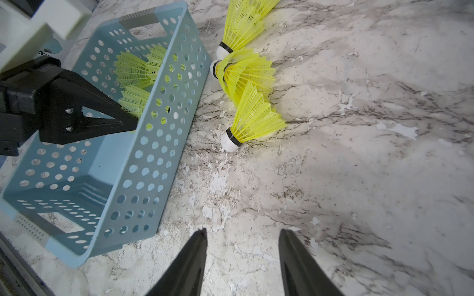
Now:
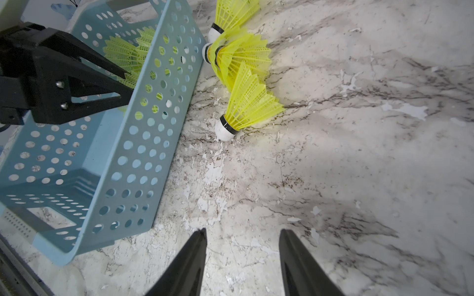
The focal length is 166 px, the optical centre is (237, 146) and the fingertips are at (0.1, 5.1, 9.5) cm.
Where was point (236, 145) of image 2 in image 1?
[241, 156]
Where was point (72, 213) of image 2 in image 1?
[80, 219]
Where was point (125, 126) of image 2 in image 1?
[137, 137]
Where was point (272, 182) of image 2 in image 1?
[274, 193]
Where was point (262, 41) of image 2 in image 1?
[267, 61]
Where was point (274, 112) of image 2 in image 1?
[278, 128]
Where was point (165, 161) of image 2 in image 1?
[170, 169]
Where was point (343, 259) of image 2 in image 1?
[340, 268]
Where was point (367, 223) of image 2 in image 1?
[362, 234]
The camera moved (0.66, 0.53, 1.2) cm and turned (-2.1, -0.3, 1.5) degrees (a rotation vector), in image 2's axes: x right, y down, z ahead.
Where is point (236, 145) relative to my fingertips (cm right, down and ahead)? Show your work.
Same point in image 1: (241, 156)
Lens distortion: small
With the camera's turn undone = (241, 156) rotated by (2.1, 0.3, -1.5) degrees = (242, 150)
Parallax in x = 242 - 236 = 6 px, too small to triangulate
Depth ≈ 20.2 cm
Right of the camera = (x - centre x) * depth / focal length = (236 - 237) * 20.2 / 166 = -0.1 cm
Down from the camera = (y - centre y) * depth / focal length = (145 - 146) * 20.2 / 166 = -0.1 cm
Offset = (right, down, depth) - fingertips = (-0.1, -0.1, 20.2) - (0.1, 5.1, 9.5) = (-0.2, -5.2, 10.7) cm
Between the fingers? no
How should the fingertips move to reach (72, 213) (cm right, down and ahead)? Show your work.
Same point in image 1: (80, 219)
Lens distortion: small
With the camera's turn undone = (80, 219) rotated by (2.1, 0.3, -1.5) degrees = (86, 215)
Parallax in x = 86 - 72 = 14 px
Pixels from centre = 86 - 237 = -151 px
Depth = (focal length * move right - pixels from centre * move ahead) / parallax = (166 * 0.66 - (-151) * 1.2) / 14 = (109.56 - (-181.2)) / 14 = 290.76 / 14 = 20.8 cm
Right of the camera ≈ -20.8 cm
Down from the camera ≈ 7.9 cm
Offset = (right, down, depth) - fingertips = (-20.8, 7.9, 20.8) - (0.1, 5.1, 9.5) = (-20.9, 2.8, 11.3) cm
Between the fingers? no
